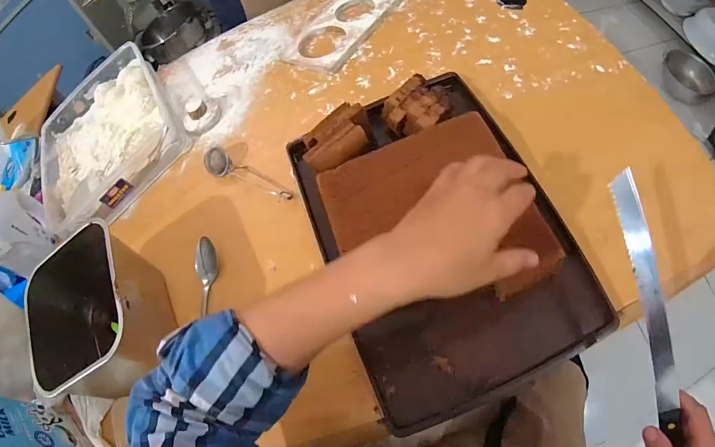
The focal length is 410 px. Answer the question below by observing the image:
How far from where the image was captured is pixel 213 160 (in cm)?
54.2

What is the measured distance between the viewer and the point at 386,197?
40.2 cm

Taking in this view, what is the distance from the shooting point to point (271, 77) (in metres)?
0.610

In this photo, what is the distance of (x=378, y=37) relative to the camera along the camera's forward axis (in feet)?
1.927

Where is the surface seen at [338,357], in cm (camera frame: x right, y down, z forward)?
(-2.0, 13.2, 38.5)

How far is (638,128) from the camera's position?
41.4 centimetres

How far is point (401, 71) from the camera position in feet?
1.783

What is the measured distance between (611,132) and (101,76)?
91.9cm

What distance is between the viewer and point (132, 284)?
1.314 feet

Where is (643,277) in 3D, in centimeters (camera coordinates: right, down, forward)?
(20.6, 4.0, 23.9)

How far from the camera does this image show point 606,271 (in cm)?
36.4

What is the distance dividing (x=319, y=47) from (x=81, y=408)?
65.7cm

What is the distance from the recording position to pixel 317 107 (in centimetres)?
55.4

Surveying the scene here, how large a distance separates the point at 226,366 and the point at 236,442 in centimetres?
6.1

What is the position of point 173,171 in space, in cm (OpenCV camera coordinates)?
(-28.3, -7.9, 57.6)
